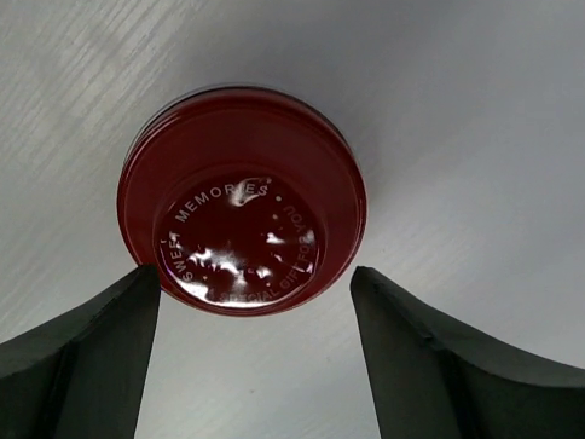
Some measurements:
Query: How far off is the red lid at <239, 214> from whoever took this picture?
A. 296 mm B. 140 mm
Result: B
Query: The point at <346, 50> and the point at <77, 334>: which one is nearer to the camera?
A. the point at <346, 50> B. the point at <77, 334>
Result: B
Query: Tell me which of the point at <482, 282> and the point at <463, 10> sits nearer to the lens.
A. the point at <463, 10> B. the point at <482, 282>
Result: A
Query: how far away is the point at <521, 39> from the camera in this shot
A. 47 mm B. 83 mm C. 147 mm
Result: C
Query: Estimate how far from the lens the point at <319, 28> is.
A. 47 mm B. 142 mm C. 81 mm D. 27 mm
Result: B
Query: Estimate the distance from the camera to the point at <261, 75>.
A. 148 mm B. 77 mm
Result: A
